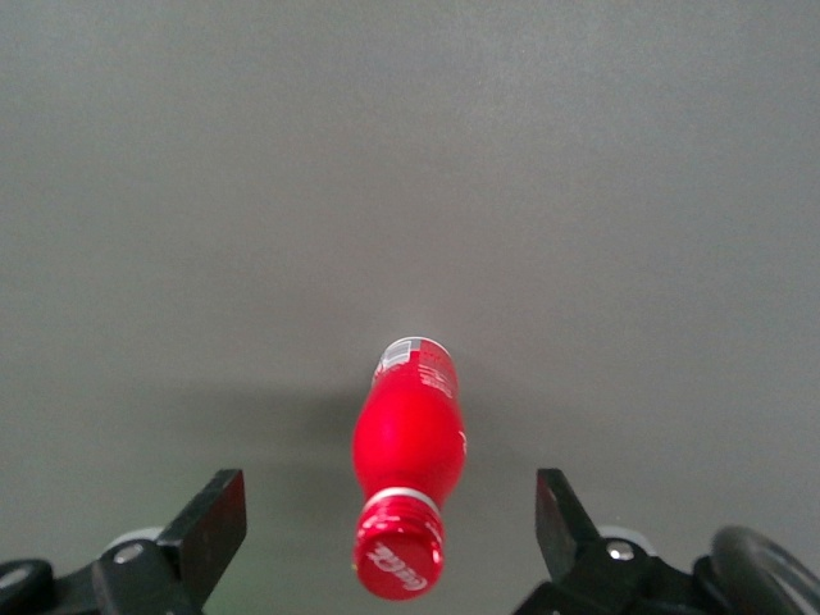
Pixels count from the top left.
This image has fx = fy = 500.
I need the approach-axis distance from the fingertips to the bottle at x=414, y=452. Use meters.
0.037 m.

